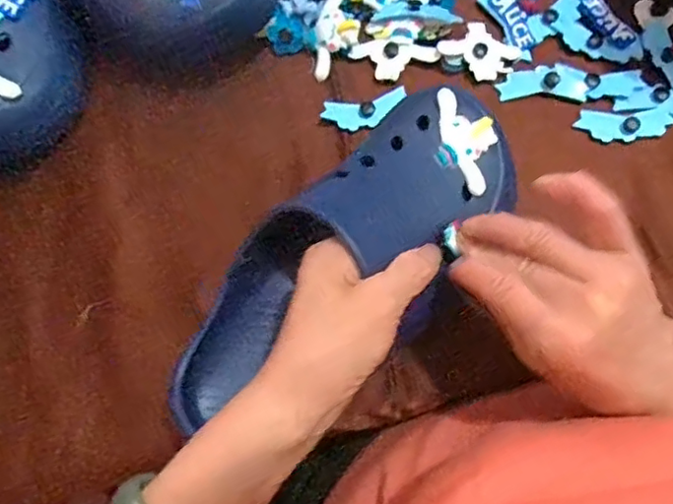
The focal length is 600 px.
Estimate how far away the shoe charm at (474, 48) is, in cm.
42.4
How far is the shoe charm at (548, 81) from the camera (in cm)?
41.8
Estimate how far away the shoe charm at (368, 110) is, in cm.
41.4
